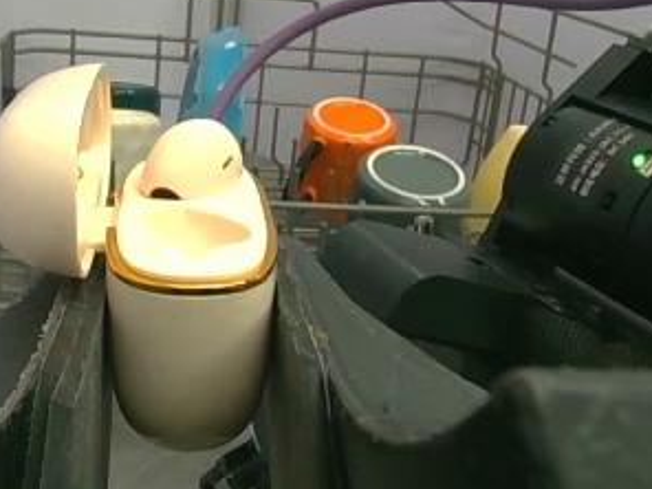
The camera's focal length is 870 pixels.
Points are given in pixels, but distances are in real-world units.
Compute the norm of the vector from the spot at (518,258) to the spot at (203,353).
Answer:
Around 18.8 cm, point to point.
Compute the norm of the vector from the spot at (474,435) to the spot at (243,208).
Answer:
Around 7.8 cm, point to point.
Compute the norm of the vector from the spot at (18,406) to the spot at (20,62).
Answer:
Around 82.2 cm, point to point.
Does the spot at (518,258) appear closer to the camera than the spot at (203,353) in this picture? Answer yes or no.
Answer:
no
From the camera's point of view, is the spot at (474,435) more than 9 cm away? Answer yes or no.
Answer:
no
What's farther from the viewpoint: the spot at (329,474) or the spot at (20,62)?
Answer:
It would be the spot at (20,62).
